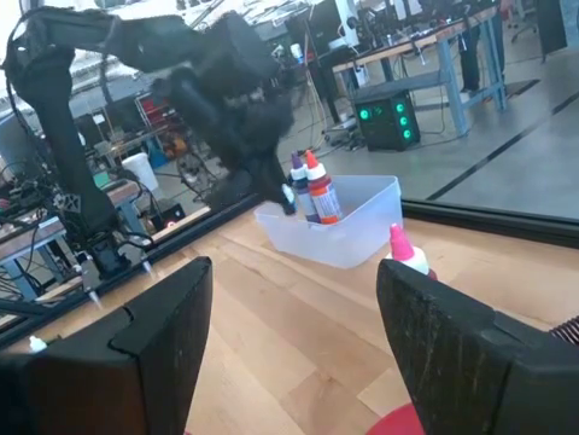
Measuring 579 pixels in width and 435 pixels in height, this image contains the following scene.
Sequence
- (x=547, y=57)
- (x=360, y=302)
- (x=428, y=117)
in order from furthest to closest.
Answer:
1. (x=547, y=57)
2. (x=428, y=117)
3. (x=360, y=302)

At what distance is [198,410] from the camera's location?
1.148ft

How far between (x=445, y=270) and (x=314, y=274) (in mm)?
154

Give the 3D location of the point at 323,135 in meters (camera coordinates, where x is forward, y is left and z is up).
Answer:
(4.455, -0.377, 0.920)

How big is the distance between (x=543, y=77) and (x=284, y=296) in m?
4.405

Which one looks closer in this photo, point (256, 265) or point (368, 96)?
point (256, 265)

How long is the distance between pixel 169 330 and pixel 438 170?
3.080 metres

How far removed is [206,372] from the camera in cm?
39.4

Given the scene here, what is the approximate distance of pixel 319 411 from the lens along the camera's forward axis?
306mm

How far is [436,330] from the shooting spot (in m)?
0.080

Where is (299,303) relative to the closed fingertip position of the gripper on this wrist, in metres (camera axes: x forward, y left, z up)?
(0.339, -0.009, -0.080)

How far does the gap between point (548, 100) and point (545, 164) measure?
132.4 centimetres

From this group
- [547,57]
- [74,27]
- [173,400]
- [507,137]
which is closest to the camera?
[173,400]

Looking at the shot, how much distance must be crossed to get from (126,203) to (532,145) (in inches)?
104.11

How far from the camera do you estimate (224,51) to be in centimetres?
40.0

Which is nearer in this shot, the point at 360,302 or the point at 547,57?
the point at 360,302

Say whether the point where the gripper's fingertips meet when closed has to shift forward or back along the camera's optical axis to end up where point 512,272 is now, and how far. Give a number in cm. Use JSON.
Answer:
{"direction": "forward", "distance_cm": 26.5}

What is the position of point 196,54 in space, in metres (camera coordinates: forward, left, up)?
(0.425, 0.104, 0.180)

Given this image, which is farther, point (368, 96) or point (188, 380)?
point (368, 96)

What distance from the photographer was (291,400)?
1.067 feet

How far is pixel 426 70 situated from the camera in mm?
3515

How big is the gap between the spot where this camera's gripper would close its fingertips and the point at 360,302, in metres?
0.319

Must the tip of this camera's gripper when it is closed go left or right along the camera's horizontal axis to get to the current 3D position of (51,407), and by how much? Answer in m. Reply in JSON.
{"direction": "left", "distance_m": 0.024}

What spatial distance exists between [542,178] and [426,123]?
1488 mm

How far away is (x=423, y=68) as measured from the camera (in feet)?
11.572

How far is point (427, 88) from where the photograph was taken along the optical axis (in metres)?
3.661

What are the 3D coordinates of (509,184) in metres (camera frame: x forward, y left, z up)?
(2.401, -1.291, 0.196)
